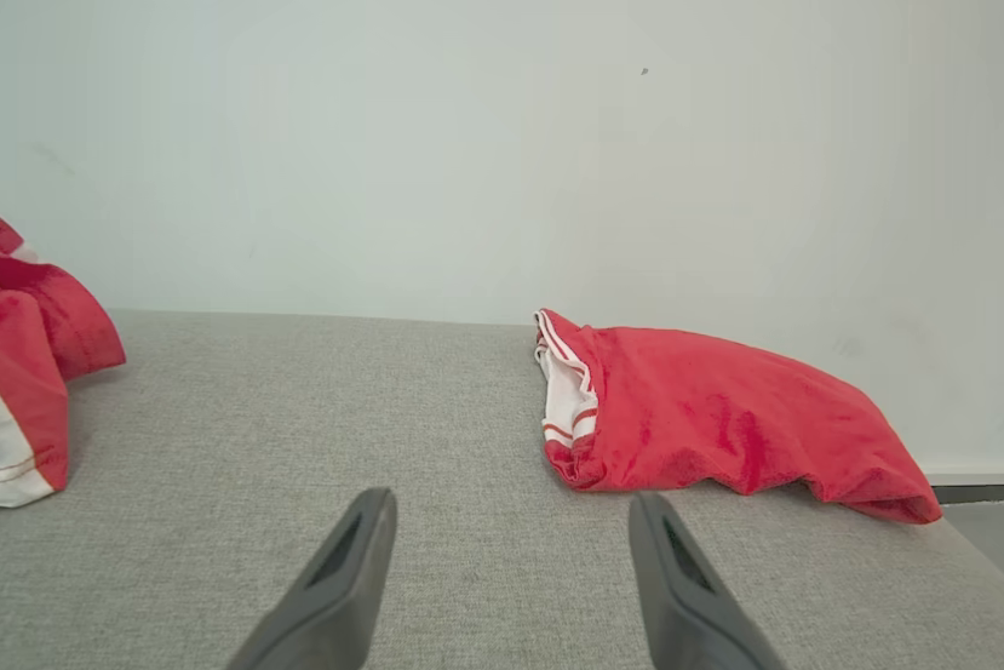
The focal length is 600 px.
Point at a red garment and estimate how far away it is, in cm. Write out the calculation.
Location: (684, 408)
Endpoints: (548, 398), (894, 433)
Apparent span = √((894 − 548)² + (433 − 398)²) = 348 px
Physical span ≈ 19.3 cm
Depth = focal length × physical span ÷ apparent span = 600 × 19.3 ÷ 348 = 33.3 cm
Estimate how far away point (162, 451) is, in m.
0.267
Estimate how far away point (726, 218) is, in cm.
64.5
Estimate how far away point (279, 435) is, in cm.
28.8
